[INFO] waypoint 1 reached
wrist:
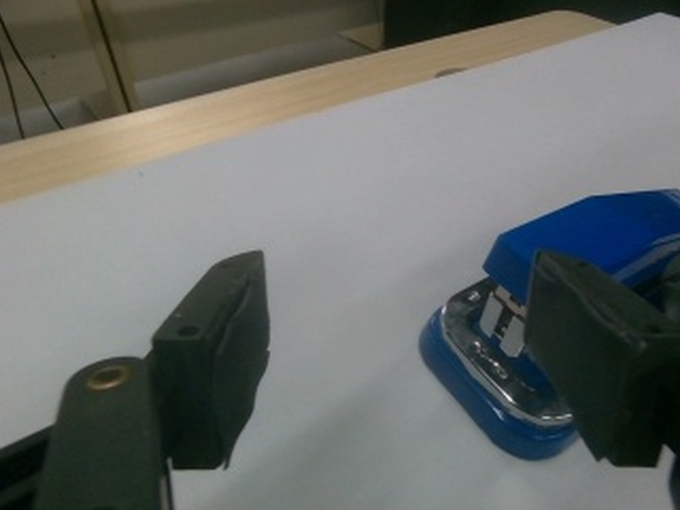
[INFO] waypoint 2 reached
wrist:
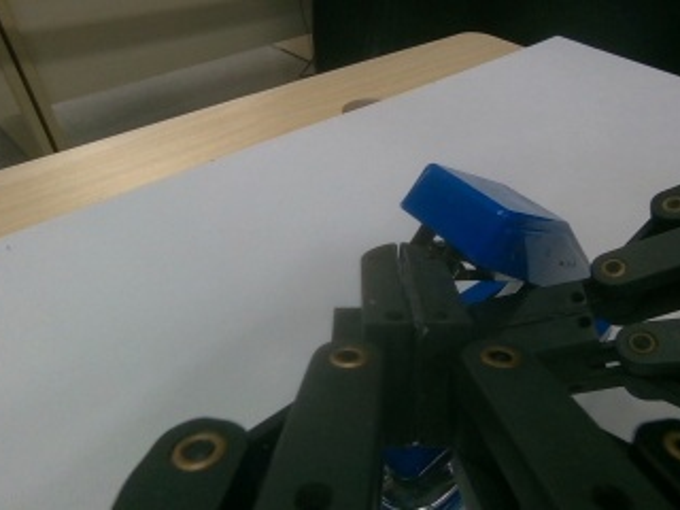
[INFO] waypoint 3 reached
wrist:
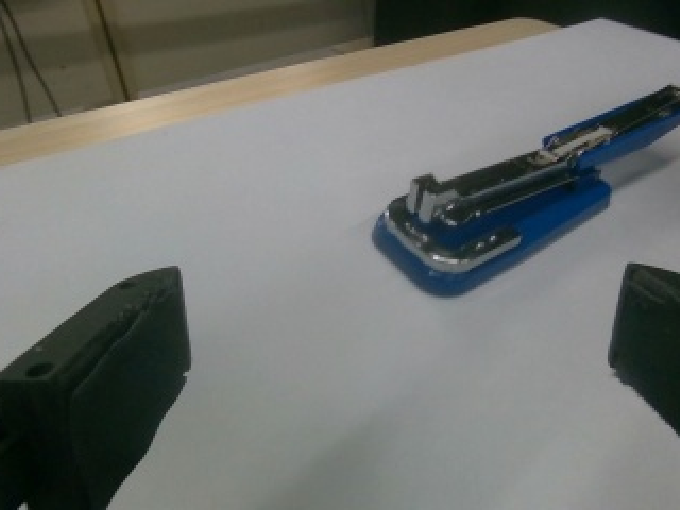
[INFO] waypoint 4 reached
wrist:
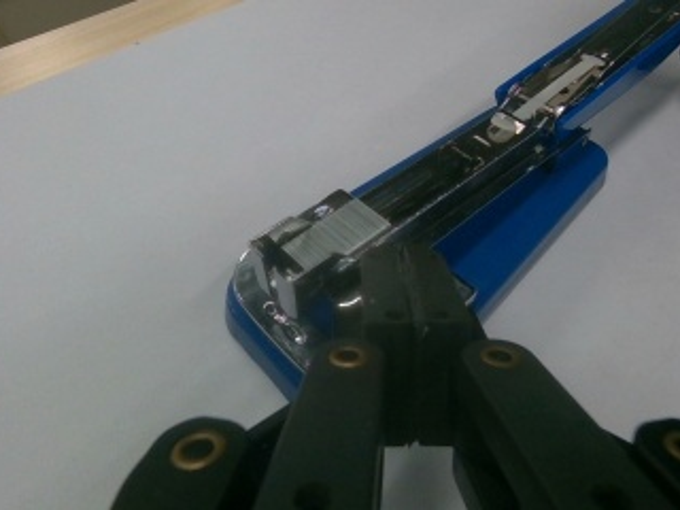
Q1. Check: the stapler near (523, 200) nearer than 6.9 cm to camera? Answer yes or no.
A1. No.

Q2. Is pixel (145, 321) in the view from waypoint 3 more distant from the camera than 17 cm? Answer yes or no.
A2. No.

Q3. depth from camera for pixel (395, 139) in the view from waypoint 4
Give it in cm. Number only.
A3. 18.1

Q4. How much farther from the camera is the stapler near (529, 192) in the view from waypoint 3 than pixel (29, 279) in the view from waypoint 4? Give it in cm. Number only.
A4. 7.4

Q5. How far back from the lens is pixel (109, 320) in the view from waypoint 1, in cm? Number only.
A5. 16.9

